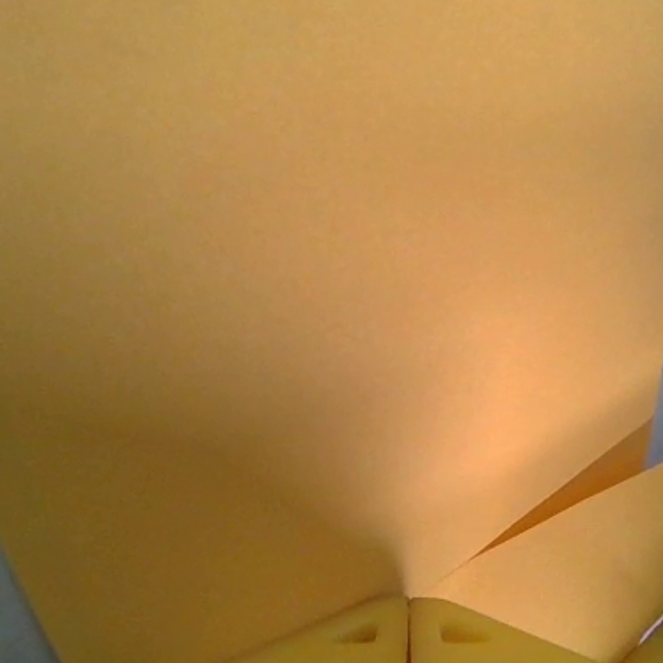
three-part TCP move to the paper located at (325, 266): left by 1 cm, then up by 5 cm, then back by 0 cm
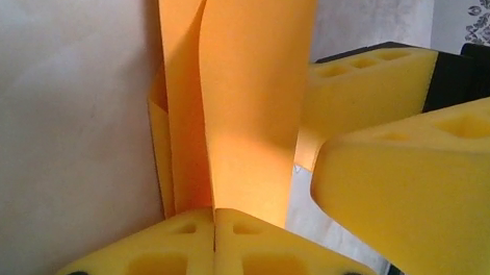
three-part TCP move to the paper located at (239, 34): right by 1 cm, then up by 4 cm, then forward by 2 cm
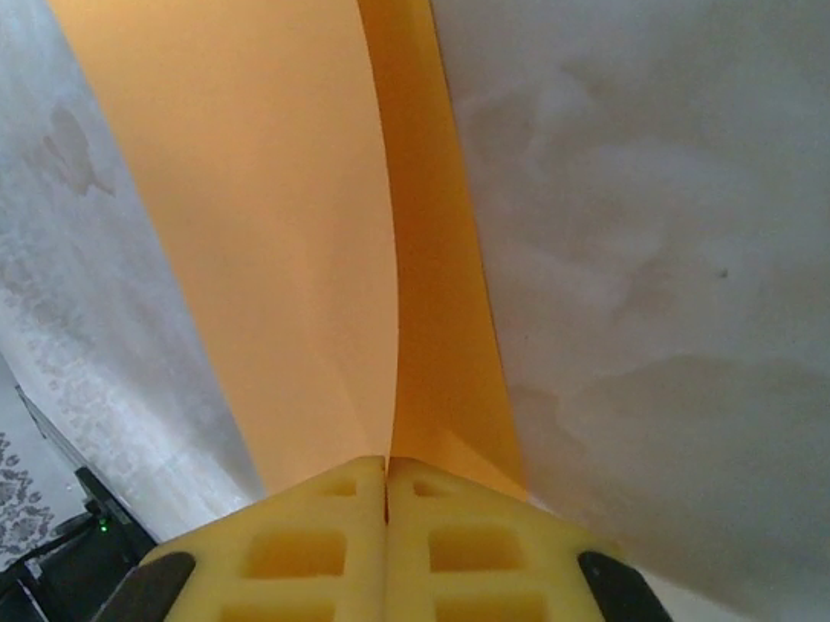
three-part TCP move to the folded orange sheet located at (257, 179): left by 2 cm, then up by 4 cm, then forward by 4 cm
